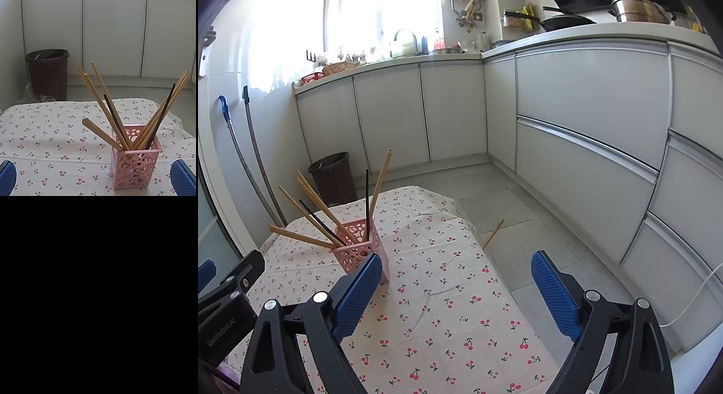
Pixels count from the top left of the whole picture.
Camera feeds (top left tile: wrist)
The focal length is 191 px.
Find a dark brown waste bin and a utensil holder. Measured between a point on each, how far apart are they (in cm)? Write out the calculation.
Dark brown waste bin: pixel (48, 73), depth: about 101.0 cm
Utensil holder: pixel (136, 166), depth: about 30.6 cm
Offset across the image: about 43.4 cm
Depth offset = 101.0 - 30.6 = 70.4 cm
Straight-line distance = sqrt(offset across the image^2 + depth offset^2) = sqrt(43.4^2 + 70.4^2) = 82.7 cm
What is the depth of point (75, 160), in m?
0.405
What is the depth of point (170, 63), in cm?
126.3
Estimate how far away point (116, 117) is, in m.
0.280
